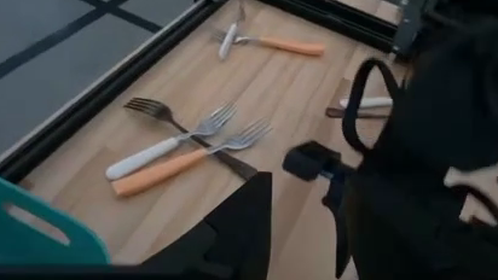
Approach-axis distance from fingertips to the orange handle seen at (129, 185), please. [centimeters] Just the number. 27.6
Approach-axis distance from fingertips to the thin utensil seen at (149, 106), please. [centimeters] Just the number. 37.6
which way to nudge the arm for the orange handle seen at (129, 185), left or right left
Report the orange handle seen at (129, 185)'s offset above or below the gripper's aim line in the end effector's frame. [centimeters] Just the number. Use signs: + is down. 14.7
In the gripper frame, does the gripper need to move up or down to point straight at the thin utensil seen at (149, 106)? down
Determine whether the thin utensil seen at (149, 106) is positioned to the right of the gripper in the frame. no
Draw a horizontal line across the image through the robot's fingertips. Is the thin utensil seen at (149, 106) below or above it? above
